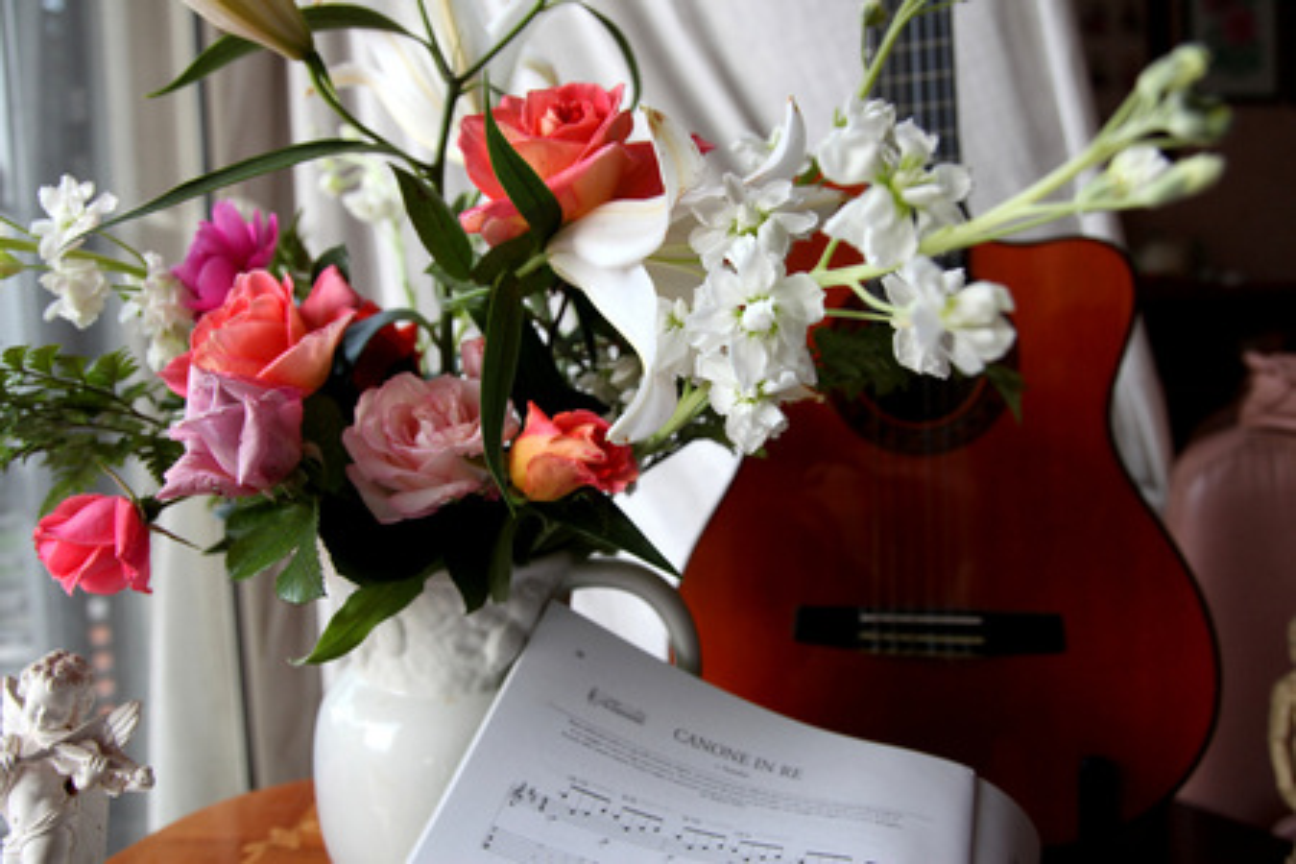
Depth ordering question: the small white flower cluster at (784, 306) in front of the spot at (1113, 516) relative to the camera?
yes
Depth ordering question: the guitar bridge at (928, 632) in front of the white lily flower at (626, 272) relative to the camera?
no
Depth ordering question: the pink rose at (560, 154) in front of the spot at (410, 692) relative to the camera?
yes
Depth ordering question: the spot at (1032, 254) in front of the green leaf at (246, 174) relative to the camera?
no
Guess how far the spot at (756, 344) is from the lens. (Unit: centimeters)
It's roughly 47 cm from the lens.
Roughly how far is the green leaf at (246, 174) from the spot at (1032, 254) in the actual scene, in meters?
Roughly 0.56 m in a straight line.
